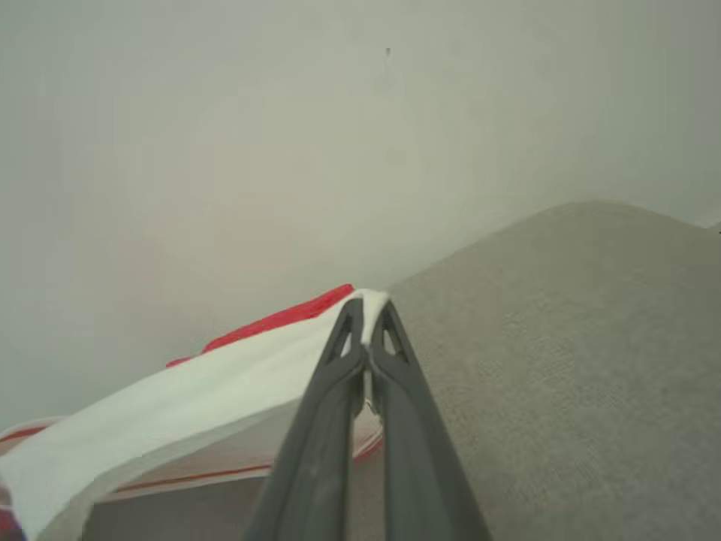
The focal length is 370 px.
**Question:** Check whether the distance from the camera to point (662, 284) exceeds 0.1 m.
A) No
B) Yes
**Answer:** B) Yes

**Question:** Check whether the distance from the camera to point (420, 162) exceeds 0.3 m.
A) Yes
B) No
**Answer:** A) Yes

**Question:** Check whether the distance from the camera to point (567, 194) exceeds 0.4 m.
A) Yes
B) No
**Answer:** A) Yes

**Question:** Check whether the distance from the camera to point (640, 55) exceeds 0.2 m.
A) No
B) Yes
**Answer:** B) Yes

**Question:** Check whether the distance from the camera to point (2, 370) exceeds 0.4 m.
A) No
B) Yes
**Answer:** B) Yes

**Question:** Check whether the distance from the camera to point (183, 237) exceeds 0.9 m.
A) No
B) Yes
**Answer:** A) No

